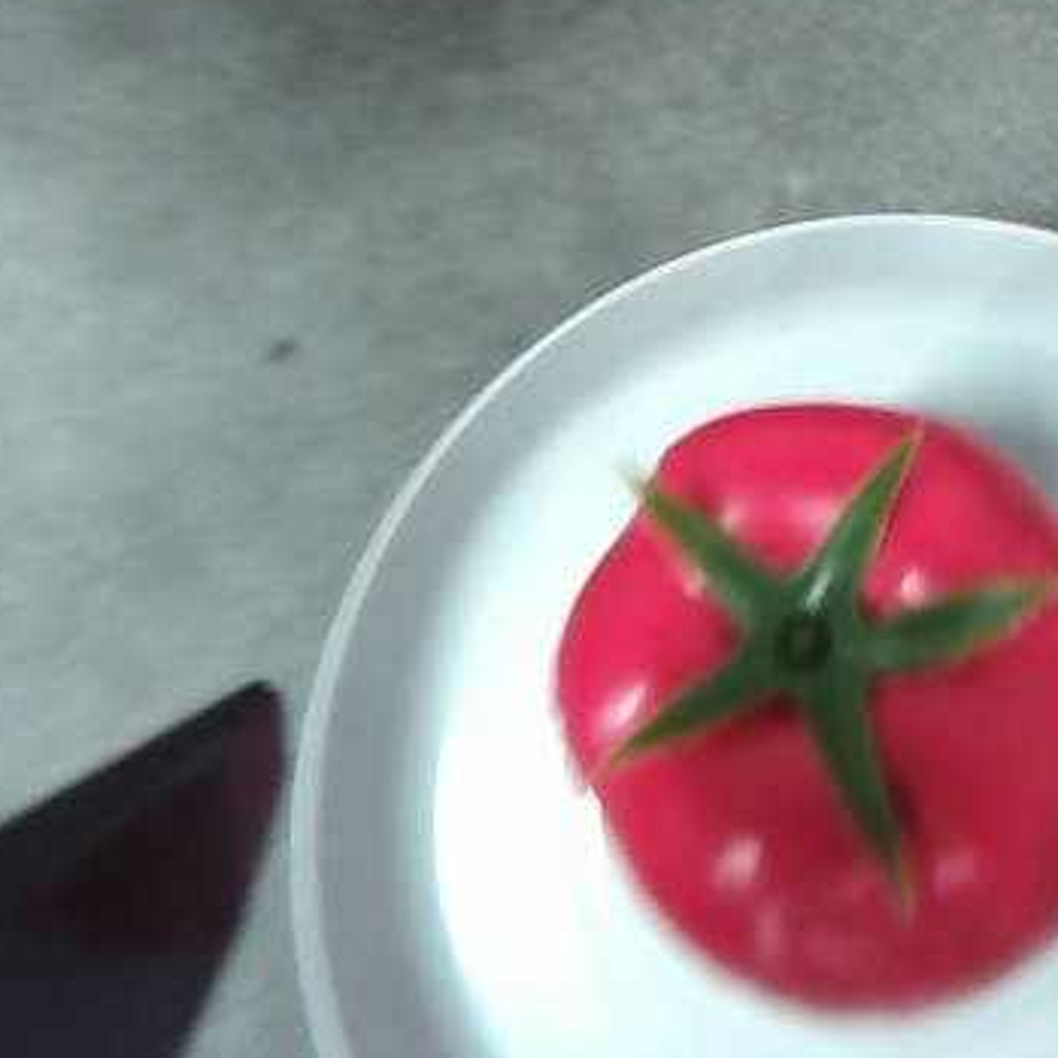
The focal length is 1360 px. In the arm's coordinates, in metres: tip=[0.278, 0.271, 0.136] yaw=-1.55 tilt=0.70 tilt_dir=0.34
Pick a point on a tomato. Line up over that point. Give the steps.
Tomato: pixel (844, 698)
Spot straight below the gripper: (817, 739)
Offset right in the picture ~ 0.003 m
Offset up in the picture ~ 0.004 m
Picture right, in the arm's axes = (cos(yaw), sin(yaw)) = (cos(-1.55), sin(-1.55)) = (0.021, -1.000)
Picture up, in the arm's axes = (-sin(yaw), cos(yaw)) = (1.000, 0.021)
Move = offset right * picture right + offset up * picture up = 0.003 * (0.021, -1.000) + 0.004 * (1.000, 0.021) = (0.004, -0.003) m
Target = tip + move = (0.278, 0.271) + (0.004, -0.003) = (0.282, 0.268) m
Distance to move = sqrt(0.004**2 + (-0.003)**2) = 0.005 m
Lined up to begin with (within 0.02 m)? 0.005 < 0.02, so yes
